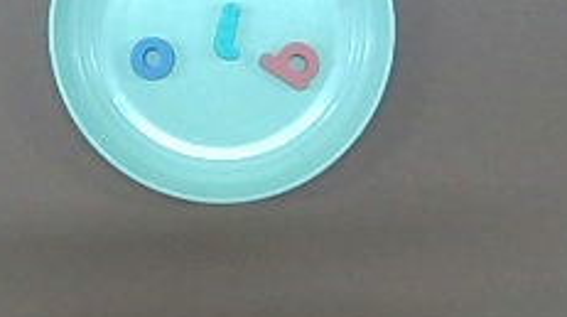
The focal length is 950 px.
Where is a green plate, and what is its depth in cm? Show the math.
Position in the image: (219, 15)
Edge pixels: (50, 30), (393, 30)
Size in pixels = 393 - 50 = 343 px
Real size: about 19.8 cm
Distance from the camera = focal length * real size / size in pixels = 950 * 19.8 / 343 = 54.8 cm
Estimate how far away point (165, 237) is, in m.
0.581
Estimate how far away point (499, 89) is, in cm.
57.4
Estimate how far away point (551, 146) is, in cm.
57.7
